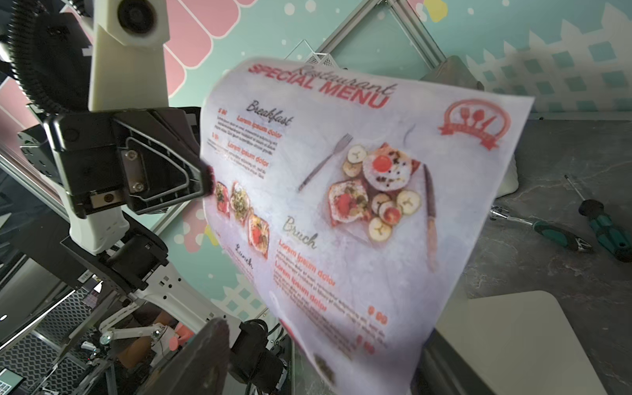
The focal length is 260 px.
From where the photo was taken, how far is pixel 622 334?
0.26 metres

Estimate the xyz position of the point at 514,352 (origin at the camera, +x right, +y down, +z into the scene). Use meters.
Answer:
(0.230, 0.167, 0.311)

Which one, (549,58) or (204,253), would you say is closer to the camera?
(549,58)

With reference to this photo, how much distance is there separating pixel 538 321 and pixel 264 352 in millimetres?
452

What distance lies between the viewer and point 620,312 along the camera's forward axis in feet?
0.88

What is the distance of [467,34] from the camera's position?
1.962 ft

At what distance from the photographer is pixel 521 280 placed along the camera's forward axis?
14.13 inches

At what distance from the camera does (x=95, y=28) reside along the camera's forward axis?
153 millimetres

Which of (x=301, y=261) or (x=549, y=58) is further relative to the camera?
(x=549, y=58)

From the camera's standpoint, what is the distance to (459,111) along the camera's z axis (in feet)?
0.26

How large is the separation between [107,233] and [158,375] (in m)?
0.42

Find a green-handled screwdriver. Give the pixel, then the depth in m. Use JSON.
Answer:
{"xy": [607, 228], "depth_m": 0.302}

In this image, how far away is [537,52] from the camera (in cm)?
49.1

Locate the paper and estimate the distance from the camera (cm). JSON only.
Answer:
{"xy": [353, 212], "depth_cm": 9.0}

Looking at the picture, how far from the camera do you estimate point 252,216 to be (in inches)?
4.69

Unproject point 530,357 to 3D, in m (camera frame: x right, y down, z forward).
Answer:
(0.238, 0.165, 0.297)

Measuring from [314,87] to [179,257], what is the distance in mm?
852

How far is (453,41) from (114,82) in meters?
0.74

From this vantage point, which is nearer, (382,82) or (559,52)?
(382,82)
